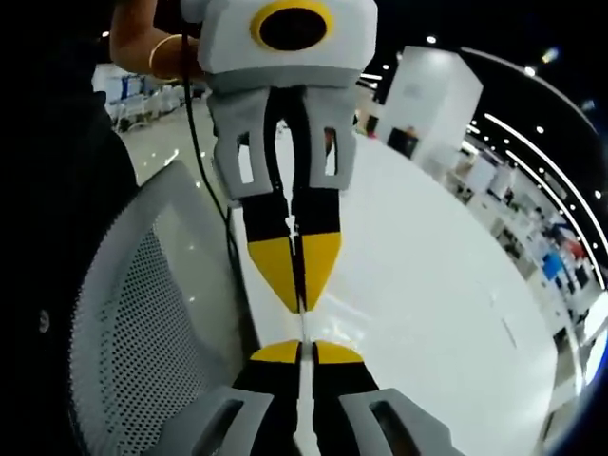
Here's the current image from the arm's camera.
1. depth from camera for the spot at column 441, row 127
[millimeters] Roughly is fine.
1849 millimeters.
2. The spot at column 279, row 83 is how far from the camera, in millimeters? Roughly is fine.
77 millimeters.
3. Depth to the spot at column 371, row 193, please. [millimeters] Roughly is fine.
577 millimeters.
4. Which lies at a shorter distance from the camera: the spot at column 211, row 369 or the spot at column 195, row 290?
The spot at column 211, row 369.
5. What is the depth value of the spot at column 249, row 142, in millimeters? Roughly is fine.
91 millimeters.
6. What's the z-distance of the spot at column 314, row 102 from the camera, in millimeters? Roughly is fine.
88 millimeters.
